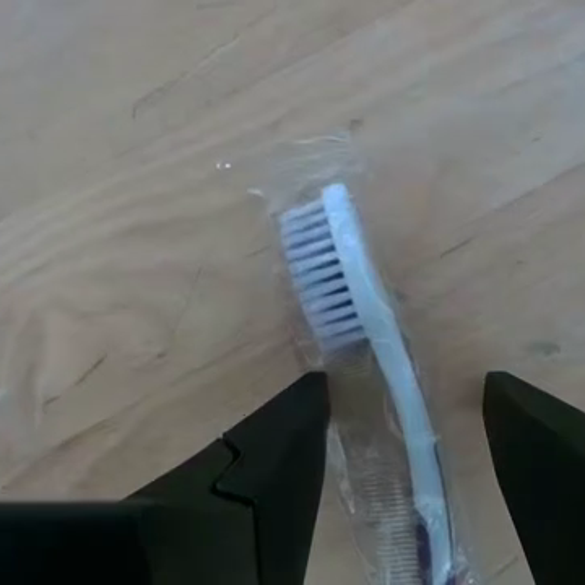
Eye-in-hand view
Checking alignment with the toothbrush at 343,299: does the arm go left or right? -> Left
